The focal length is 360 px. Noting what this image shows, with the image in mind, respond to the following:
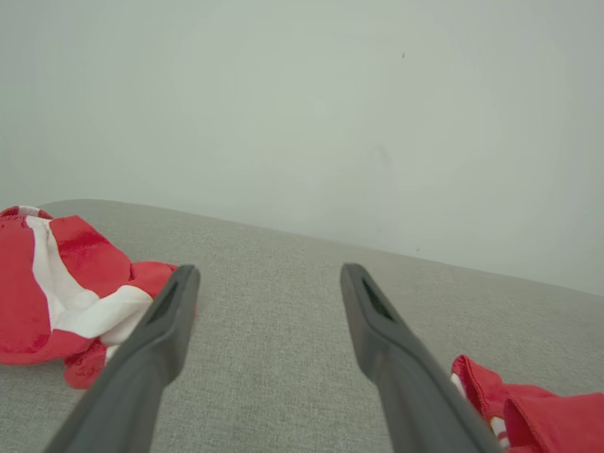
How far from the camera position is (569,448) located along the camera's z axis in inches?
7.04

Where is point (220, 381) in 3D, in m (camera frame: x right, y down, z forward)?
(-0.052, 0.099, 0.219)

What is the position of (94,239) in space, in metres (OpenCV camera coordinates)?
(-0.169, 0.011, 0.269)

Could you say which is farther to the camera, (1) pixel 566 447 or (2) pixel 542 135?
(2) pixel 542 135

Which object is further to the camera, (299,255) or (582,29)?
(582,29)

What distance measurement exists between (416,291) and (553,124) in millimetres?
474

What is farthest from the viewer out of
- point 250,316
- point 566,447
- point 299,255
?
point 299,255

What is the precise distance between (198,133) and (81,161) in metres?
0.25

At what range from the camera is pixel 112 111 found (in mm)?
605

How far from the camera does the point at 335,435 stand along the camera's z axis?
206 millimetres

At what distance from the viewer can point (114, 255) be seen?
266 millimetres

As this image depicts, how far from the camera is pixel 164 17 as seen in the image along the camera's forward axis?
543mm

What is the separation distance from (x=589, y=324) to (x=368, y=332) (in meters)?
0.43

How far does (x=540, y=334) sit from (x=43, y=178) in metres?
0.84

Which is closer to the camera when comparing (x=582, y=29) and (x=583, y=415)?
(x=583, y=415)

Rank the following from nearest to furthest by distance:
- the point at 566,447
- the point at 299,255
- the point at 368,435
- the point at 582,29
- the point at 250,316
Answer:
the point at 566,447, the point at 368,435, the point at 250,316, the point at 299,255, the point at 582,29

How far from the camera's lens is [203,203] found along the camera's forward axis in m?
0.69

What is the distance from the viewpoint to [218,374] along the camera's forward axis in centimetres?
22.3

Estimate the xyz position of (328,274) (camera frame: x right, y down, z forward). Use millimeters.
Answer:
(26, 49, 363)

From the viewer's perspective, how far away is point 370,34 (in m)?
0.57

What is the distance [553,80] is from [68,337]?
0.75 m

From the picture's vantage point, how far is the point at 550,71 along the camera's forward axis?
600 mm

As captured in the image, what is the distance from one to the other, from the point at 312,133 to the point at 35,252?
19.44 inches
